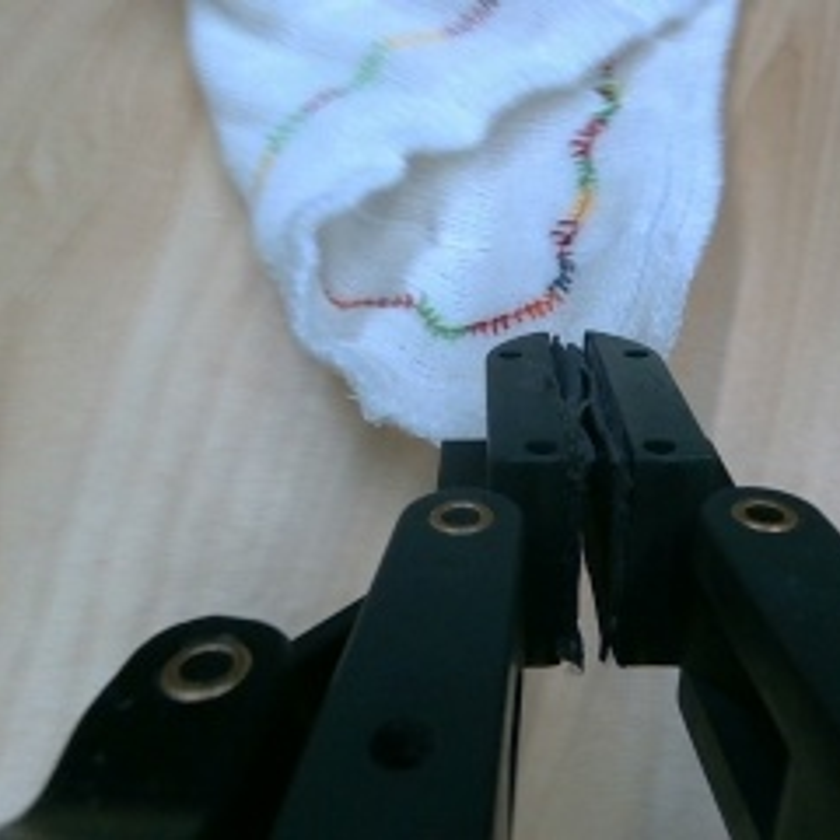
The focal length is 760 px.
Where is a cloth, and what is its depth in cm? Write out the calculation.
Pixel: (470, 145)
Edge pixels: (253, 220), (712, 220)
Apparent size = 712 - 253 = 459 px
Physical size ≈ 9.2 cm
Distance = focal length · physical size / apparent size = 760 · 9.2 / 459 = 15.2 cm
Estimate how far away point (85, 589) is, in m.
0.131
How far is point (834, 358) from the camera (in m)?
0.150
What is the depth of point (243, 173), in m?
0.167
